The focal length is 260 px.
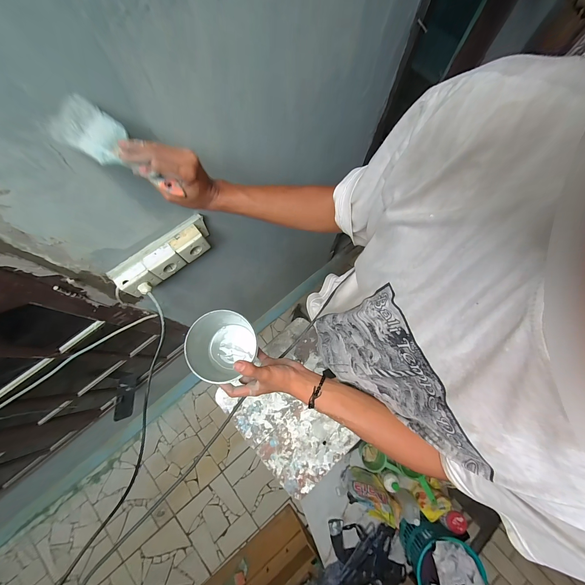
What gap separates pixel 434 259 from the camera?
0.683ft

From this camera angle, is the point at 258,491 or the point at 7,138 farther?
the point at 258,491

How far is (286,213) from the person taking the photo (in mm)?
468

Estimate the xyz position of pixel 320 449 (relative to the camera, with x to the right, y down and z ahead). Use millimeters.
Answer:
(76, 427, 695)

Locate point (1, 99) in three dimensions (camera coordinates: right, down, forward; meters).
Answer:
(-0.390, -0.258, 0.342)

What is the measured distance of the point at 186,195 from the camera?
0.421 metres

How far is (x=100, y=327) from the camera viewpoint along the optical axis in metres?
0.874

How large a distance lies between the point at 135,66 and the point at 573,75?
1.803 ft

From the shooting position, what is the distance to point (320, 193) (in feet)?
1.477

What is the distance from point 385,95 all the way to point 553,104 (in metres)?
1.045

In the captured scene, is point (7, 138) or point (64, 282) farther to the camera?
point (64, 282)

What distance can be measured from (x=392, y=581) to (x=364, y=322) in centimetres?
189.2

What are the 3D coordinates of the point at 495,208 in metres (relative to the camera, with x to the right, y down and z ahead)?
(0.137, -0.056, 0.172)

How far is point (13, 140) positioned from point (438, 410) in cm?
65.5

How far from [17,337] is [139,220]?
1.552 ft

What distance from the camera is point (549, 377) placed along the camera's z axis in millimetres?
157

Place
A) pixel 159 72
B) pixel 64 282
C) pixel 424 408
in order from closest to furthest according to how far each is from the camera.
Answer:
pixel 424 408 → pixel 159 72 → pixel 64 282

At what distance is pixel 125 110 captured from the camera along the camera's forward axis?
1.467ft

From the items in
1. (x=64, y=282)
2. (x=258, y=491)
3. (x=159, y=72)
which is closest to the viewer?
(x=159, y=72)

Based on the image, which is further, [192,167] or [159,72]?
[159,72]

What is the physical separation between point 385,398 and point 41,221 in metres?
0.693

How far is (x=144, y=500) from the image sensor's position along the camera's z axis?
6.852ft

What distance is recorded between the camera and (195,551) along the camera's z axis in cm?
201.4
